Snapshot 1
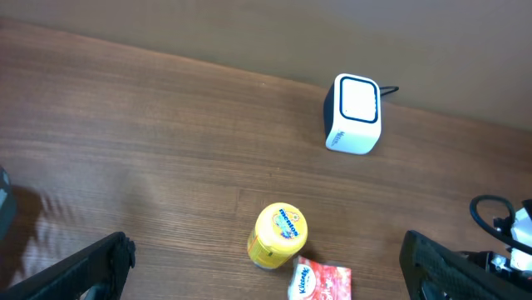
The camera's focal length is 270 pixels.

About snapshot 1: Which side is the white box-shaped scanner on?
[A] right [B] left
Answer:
[A] right
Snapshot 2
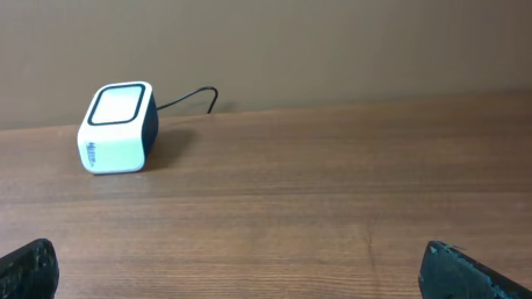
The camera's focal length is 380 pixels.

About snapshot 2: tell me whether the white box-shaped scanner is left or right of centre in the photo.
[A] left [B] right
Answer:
[A] left
